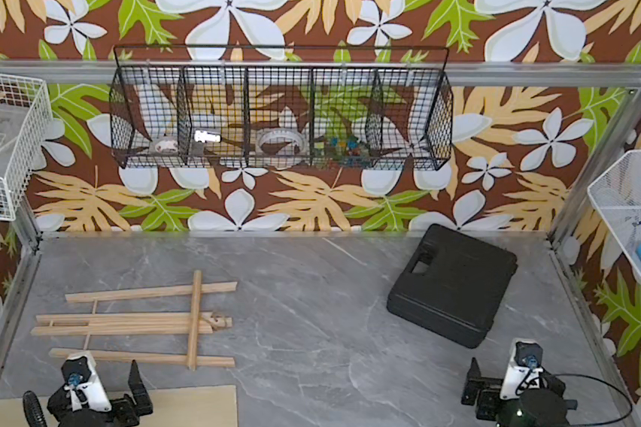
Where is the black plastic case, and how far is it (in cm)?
(451, 274), 109.6 cm
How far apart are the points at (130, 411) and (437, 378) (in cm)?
55.3
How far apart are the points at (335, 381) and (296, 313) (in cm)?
16.6
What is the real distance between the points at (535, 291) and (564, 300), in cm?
6.0
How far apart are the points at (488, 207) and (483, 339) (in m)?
0.344
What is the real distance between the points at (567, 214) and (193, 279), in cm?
82.4
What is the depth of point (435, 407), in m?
0.978
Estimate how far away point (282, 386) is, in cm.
99.9
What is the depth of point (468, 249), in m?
1.138
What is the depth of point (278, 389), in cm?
99.4
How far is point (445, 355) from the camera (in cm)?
104.5
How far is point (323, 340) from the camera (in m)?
1.063
